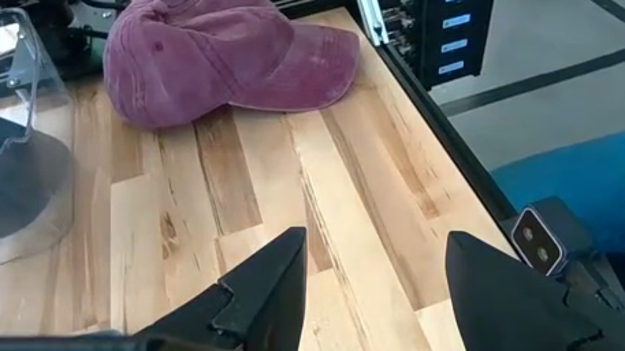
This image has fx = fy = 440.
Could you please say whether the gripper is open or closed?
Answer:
The gripper is open.
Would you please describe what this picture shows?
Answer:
A purplish-maroon baseball cap lies on a light wooden tabletop beside a clear plastic container, with dark gripper fingers in the foreground.
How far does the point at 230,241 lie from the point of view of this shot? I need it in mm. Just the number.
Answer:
386
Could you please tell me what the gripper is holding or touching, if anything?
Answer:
Nothing
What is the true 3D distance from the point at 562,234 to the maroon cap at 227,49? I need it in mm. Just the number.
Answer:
341
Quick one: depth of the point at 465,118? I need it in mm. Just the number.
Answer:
1544
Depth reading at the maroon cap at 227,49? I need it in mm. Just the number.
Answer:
446
